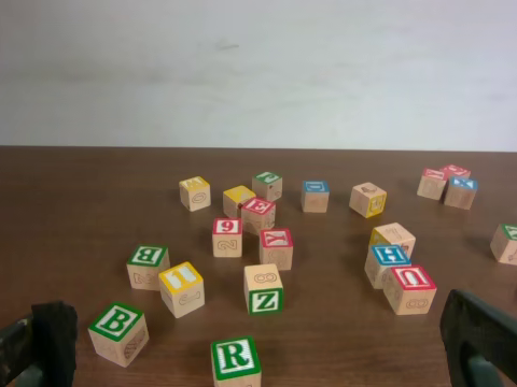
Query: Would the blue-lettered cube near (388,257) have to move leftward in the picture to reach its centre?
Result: Yes.
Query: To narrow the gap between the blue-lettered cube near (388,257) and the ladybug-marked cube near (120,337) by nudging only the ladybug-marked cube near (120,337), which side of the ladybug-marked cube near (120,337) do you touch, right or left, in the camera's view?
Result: Left.
